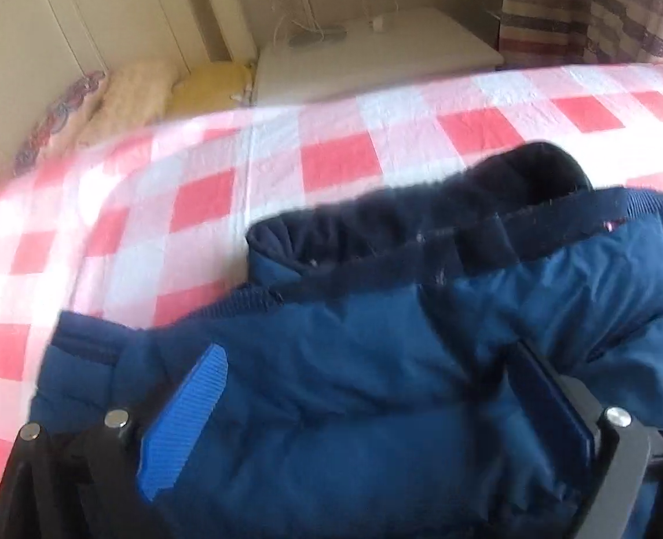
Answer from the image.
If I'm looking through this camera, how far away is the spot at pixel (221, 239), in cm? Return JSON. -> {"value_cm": 23.8}
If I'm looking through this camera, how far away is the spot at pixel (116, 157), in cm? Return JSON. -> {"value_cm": 31.9}
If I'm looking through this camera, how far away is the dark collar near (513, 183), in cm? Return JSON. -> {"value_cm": 18.1}
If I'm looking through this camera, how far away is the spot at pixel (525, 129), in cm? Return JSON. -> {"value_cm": 23.1}
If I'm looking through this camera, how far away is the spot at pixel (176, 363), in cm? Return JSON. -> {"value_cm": 14.1}
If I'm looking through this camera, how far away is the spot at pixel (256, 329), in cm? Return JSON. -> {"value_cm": 13.0}
